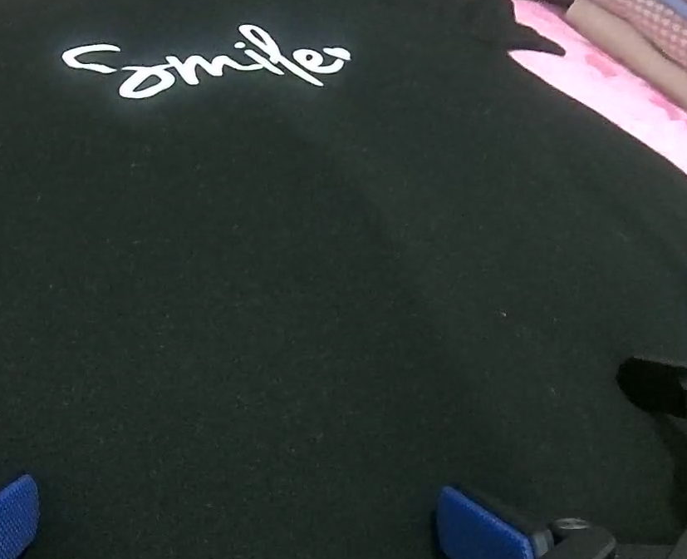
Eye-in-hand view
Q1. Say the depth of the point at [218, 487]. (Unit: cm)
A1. 13.8

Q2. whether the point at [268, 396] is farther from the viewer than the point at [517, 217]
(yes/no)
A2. No

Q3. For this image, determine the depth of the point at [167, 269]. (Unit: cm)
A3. 19.2

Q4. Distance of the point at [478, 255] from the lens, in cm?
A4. 23.5

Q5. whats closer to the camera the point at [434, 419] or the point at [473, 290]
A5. point at [434, 419]

